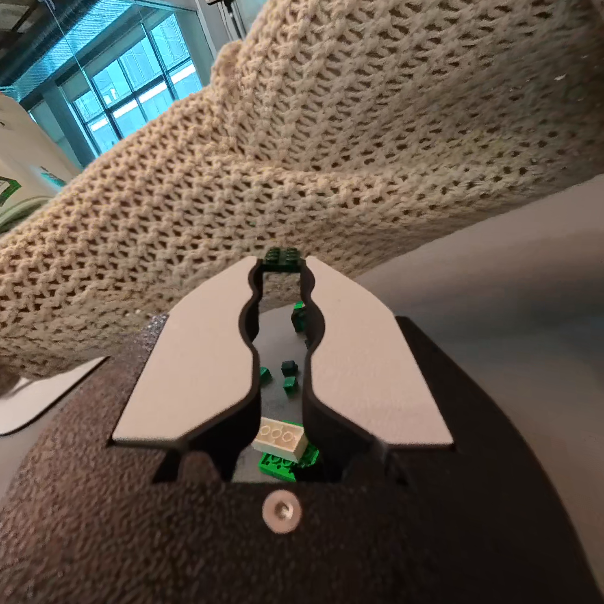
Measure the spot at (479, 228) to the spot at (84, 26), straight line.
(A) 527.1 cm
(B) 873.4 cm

(A) 527.1 cm

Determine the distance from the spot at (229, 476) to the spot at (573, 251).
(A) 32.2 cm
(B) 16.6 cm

(A) 32.2 cm

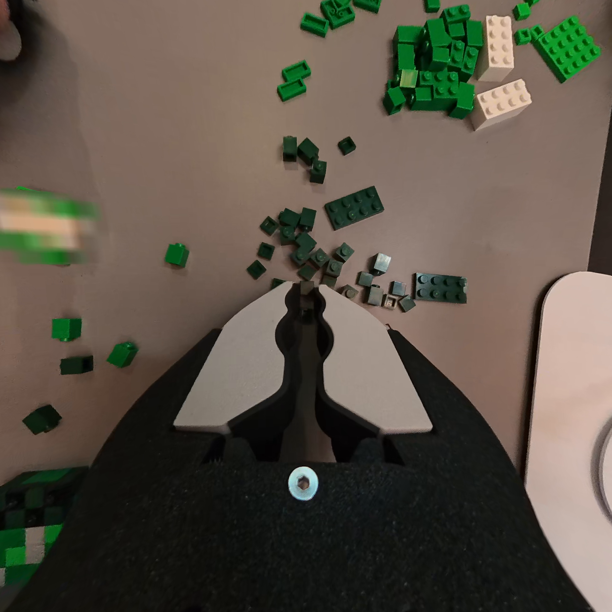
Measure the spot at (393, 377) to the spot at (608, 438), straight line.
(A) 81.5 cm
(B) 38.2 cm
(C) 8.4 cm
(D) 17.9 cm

(D) 17.9 cm

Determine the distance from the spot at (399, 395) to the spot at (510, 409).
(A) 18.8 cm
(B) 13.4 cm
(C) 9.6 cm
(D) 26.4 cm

(B) 13.4 cm

